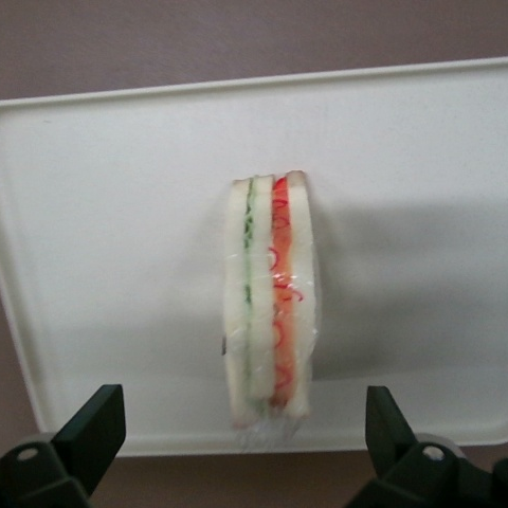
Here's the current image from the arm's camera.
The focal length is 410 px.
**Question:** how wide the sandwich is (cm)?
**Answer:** roughly 4.6 centimetres

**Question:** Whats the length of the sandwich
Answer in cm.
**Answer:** roughly 14.1 centimetres

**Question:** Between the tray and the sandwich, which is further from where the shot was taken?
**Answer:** the tray

